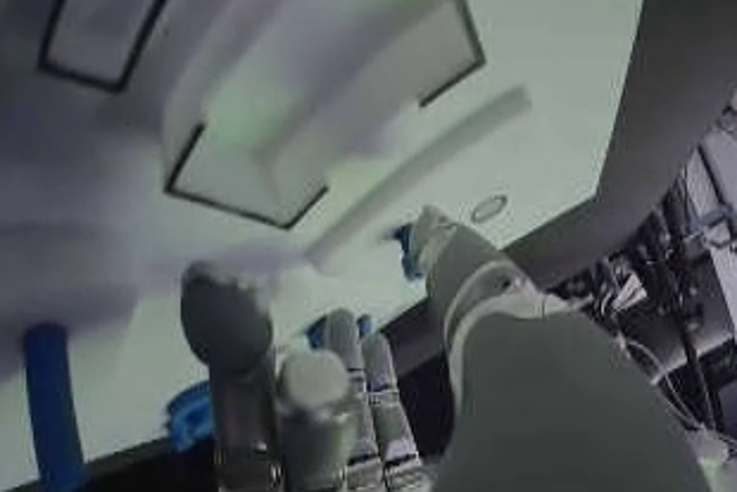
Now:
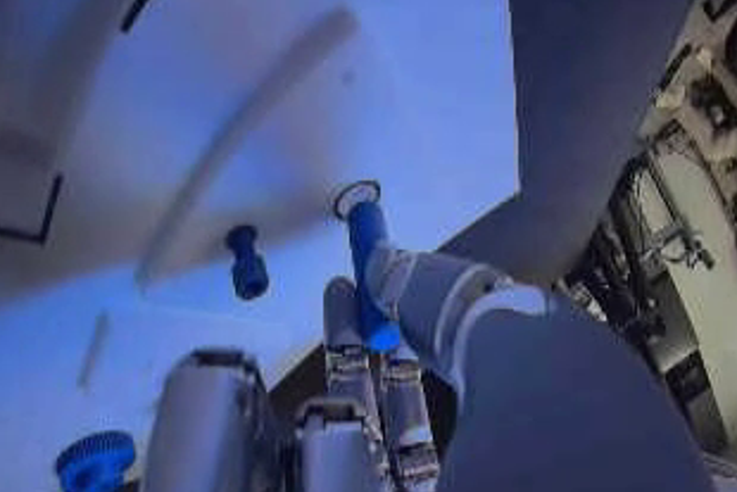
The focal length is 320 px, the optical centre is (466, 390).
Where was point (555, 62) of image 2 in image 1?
[644, 114]
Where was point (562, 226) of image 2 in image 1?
[620, 218]
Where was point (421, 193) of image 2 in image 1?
[527, 201]
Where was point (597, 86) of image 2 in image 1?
[671, 125]
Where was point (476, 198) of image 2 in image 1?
[563, 202]
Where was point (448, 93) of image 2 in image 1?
[567, 139]
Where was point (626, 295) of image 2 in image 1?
[667, 276]
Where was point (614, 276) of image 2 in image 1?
[657, 255]
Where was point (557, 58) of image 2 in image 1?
[646, 111]
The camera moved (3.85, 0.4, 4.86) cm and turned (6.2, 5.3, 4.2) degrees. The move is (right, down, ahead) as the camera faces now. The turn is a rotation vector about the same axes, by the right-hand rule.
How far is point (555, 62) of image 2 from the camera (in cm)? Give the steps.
Same point in image 1: (644, 114)
Lens distortion: too large to triangulate
Estimated depth ≈ 11.6 cm
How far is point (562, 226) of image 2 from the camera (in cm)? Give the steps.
Same point in image 1: (620, 218)
Lens distortion: too large to triangulate
Estimated depth ≈ 33.9 cm
